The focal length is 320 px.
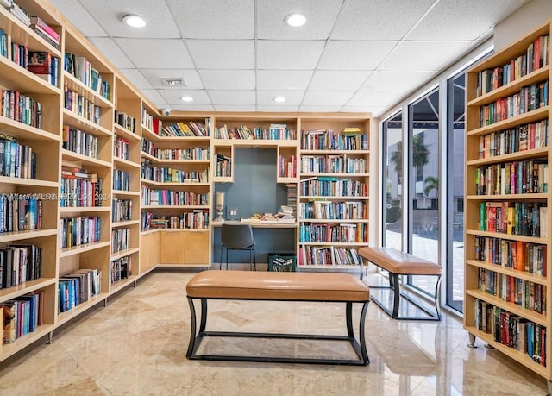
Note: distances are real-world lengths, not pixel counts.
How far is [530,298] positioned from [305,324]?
1747 mm

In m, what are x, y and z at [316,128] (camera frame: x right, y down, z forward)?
(0.72, -1.23, 5.60)

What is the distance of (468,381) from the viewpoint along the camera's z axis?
2.03 metres

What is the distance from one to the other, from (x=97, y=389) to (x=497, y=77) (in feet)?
11.3

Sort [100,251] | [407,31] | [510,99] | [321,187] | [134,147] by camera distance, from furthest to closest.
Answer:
[321,187] > [134,147] > [100,251] > [407,31] > [510,99]

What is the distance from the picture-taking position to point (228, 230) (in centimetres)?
473

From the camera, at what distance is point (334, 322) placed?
122 inches

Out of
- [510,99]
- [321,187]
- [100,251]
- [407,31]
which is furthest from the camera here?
[321,187]

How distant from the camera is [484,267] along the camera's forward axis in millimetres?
2424

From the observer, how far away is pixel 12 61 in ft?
6.96

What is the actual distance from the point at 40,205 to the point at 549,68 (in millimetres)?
3593

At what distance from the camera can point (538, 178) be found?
2031mm

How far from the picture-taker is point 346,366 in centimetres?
221

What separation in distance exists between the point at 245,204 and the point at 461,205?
10.8ft

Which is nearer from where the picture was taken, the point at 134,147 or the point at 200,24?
the point at 200,24

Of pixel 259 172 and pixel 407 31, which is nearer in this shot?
pixel 407 31

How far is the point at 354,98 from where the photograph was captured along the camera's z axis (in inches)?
177

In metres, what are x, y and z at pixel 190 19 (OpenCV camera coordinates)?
(-0.70, -1.46, 2.60)

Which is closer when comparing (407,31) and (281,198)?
(407,31)

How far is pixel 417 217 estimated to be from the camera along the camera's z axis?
14.1 feet

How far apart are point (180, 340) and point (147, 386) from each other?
0.68 metres

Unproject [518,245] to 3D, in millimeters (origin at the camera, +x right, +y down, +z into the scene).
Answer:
(1669, 326, 2189)

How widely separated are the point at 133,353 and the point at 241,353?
808mm
